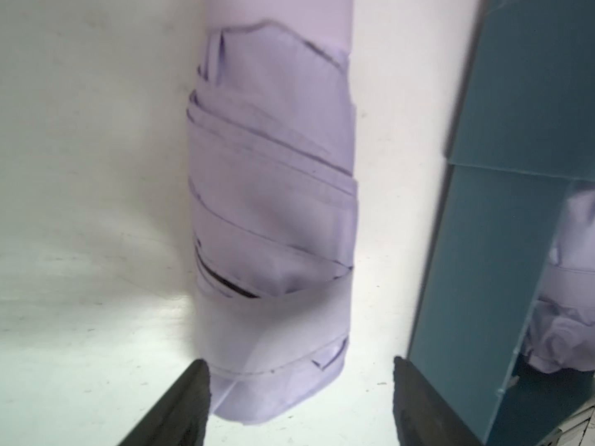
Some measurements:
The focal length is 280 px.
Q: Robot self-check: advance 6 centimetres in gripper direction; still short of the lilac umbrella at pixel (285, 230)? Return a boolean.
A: false
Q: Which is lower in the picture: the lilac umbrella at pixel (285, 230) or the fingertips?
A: the fingertips
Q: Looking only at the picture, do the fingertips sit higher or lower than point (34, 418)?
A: higher
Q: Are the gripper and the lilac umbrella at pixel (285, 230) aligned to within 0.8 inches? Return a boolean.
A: false
